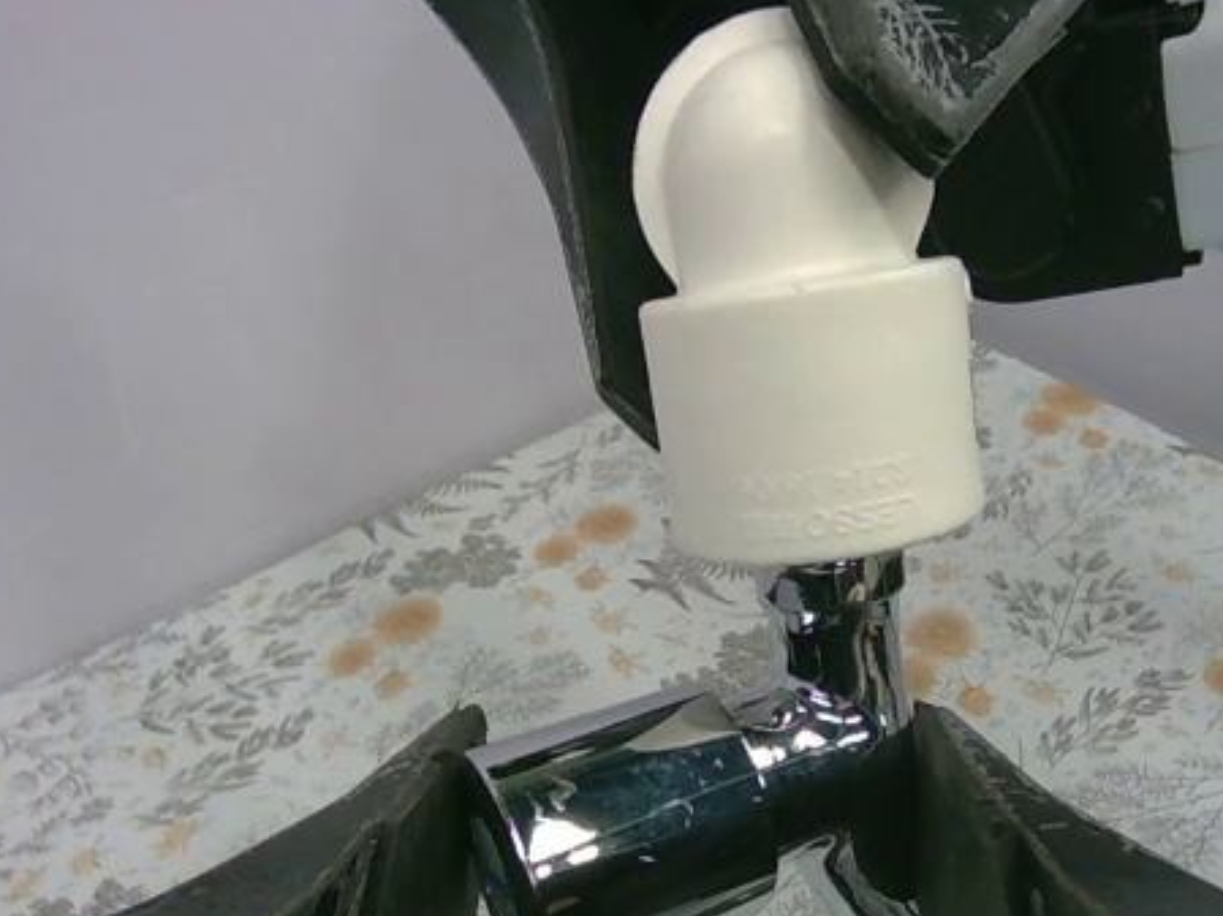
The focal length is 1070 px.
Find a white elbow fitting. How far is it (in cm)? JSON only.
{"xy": [808, 349], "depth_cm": 10.6}
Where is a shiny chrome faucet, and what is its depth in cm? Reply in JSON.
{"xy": [640, 824], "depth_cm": 10.2}
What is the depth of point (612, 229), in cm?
14.4
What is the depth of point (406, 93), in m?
0.63
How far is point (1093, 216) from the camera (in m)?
0.24
